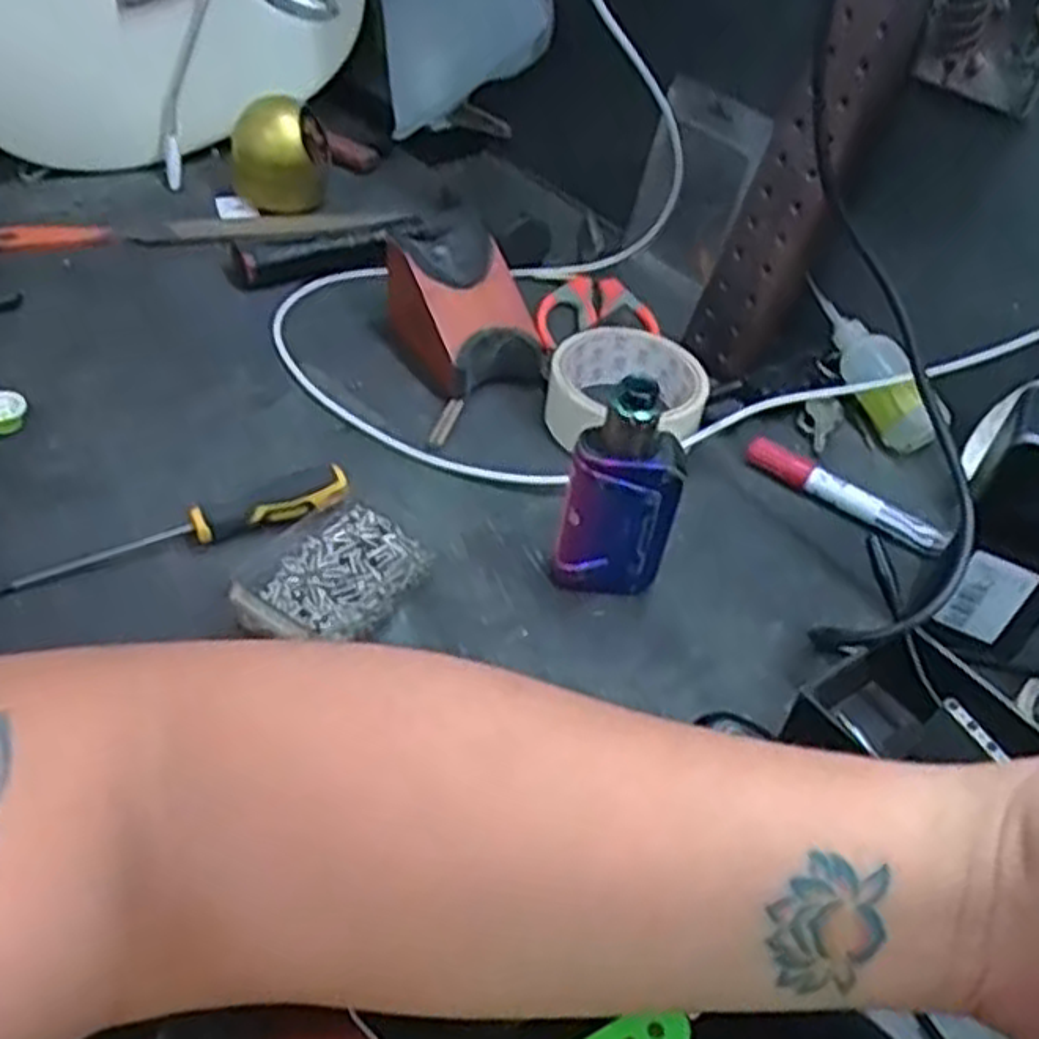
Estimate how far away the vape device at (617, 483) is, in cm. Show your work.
Edge pixels: (646, 377), (603, 593)
Actual span parallel to the image plane ≈ 10.4 cm
Span in the image = sqrt((646 - 603)^2 + (593 - 377)^2) = 220 px
Focal length ≈ 1000 px
Depth = focal length * actual span / span in the image = 1000 * 10.4 / 220 = 47.3 cm
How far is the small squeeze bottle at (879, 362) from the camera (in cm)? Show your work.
Edge pixels: (809, 277), (931, 442)
Actual span parallel to the image plane ≈ 12.8 cm
Span in the image = sqrt((931 - 809)^2 + (442 - 277)^2) = 205 px
Depth = focal length * actual span / span in the image = 1000 * 12.8 / 205 = 62.4 cm
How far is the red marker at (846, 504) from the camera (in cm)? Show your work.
Edge pixels: (747, 446), (944, 548)
Actual span parallel to the image plane ≈ 12.6 cm
Span in the image = sqrt((944 - 747)^2 + (548 - 446)^2) = 222 px
Depth = focal length * actual span / span in the image = 1000 * 12.6 / 222 = 56.8 cm
